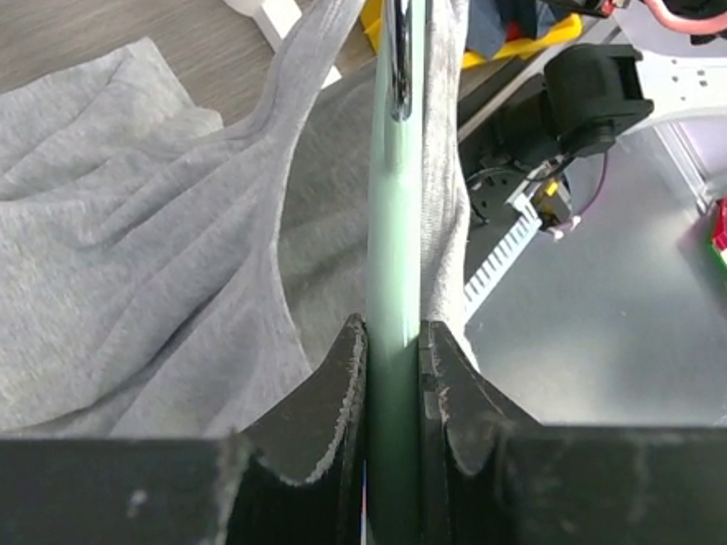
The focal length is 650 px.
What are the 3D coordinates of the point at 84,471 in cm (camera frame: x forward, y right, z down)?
(3.4, -1.4, 1.0)

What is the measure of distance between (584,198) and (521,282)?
152mm

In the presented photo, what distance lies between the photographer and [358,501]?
108 mm

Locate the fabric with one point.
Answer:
(83, 257)

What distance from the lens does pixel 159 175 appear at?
399 mm

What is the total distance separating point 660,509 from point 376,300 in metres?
0.105

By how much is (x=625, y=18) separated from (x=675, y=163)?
7.90 inches

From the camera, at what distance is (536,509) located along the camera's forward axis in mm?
41

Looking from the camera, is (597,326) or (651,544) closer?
(651,544)

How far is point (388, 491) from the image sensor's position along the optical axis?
0.120 m

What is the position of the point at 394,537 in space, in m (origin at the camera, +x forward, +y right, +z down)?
(0.119, 0.006, 0.048)

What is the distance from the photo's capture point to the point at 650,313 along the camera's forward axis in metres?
0.714

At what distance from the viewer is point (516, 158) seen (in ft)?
1.993

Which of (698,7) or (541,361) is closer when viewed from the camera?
(698,7)

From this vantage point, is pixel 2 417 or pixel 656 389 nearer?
pixel 2 417

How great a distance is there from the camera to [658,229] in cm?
75.8

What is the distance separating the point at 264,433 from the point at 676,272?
30.88 inches

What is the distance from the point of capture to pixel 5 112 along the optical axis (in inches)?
15.45
